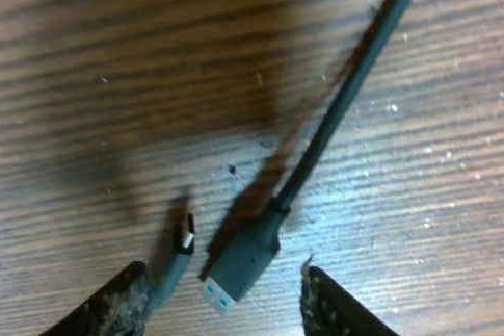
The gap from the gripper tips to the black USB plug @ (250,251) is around 1.2 cm.
